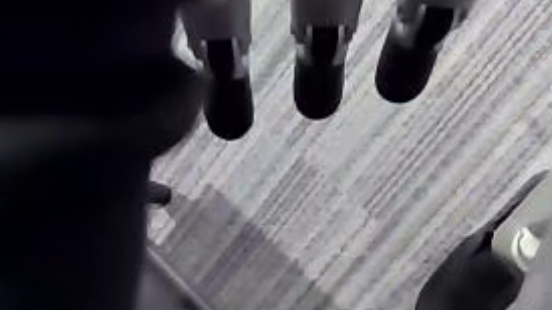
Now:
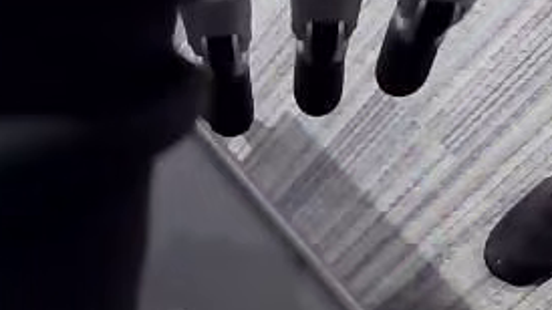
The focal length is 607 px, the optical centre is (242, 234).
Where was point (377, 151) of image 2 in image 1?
[302, 220]
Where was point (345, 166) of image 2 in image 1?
[272, 235]
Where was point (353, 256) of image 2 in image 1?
out of view
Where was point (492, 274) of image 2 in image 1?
out of view
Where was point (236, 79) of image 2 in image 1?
on the gripper
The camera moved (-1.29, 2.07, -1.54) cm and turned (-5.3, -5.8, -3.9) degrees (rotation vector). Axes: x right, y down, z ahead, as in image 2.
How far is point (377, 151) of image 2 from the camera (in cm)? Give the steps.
Match in image 1: (302, 220)
Lens distortion: small
Corrected for the turn = (302, 220) rotated by (5.3, 5.8, 3.9) degrees = (368, 169)
Shift in y = 169 - 151 = 18 px
Pixels from centre = 169 - 234 = -65 px
Depth = (focal length * move down - pixels from centre * move ahead) / shift = (607 * 2.07 - (-65) * (-1.54)) / 18 = (1256.49 - 100.1) / 18 = 1156.39 / 18 = 64.2 cm
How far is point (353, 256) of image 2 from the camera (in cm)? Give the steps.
Match in image 1: out of view, so can't triangulate
Depth by eye: about 67.6 cm
